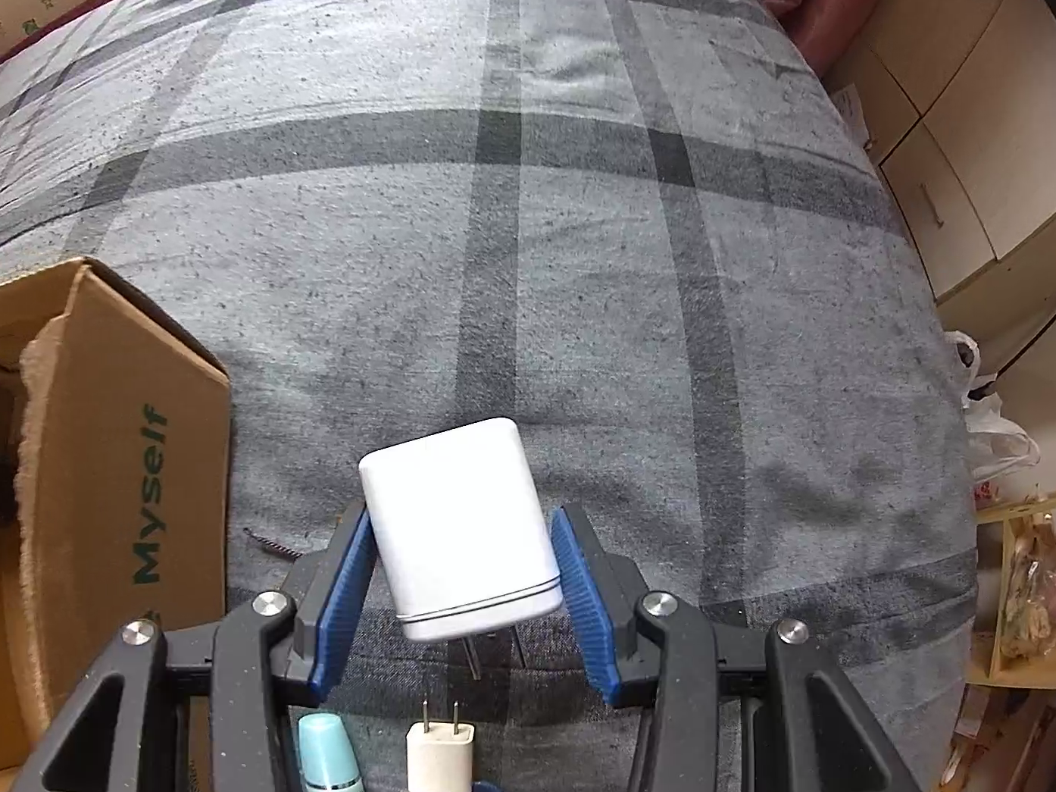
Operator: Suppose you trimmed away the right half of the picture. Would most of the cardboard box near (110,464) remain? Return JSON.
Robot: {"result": "yes"}
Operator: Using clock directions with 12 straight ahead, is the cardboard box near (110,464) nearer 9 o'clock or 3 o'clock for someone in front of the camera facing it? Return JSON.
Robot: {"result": "3 o'clock"}
